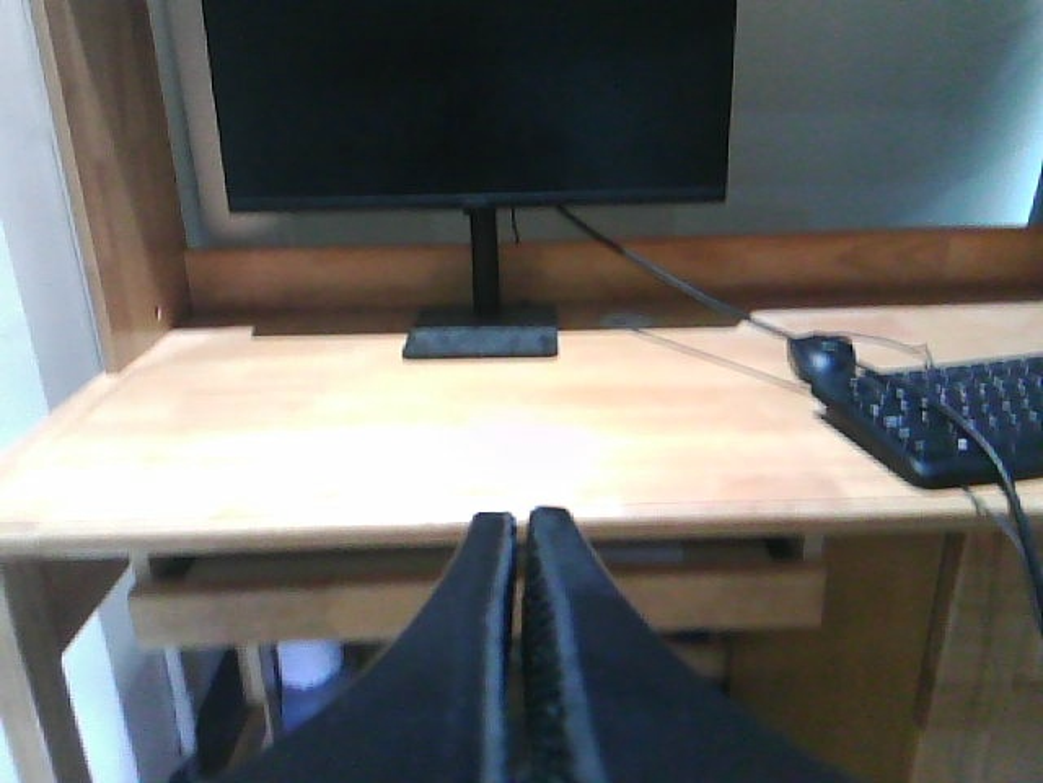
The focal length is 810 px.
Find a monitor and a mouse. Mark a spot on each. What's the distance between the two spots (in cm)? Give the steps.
Monitor: at (463, 97), depth ≈ 82.8 cm
Mouse: at (823, 351), depth ≈ 78.5 cm
Offset across the image ≈ 43.7 cm
Depth offset = 82.8 - 78.5 = 4.3 cm
Total distance = √(offset across the image² + depth offset²) = √(43.7² + 4.3²) = 43.9 cm
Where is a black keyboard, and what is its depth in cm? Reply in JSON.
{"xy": [1012, 411], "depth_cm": 64.8}
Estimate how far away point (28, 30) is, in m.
0.74
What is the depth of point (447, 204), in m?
0.87
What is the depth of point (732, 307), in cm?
101.4
